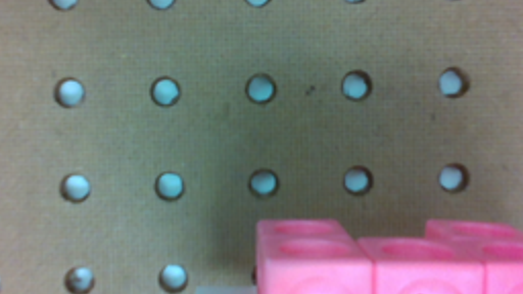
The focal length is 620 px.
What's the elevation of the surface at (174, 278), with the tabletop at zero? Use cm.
0.0
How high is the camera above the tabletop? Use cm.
16.6
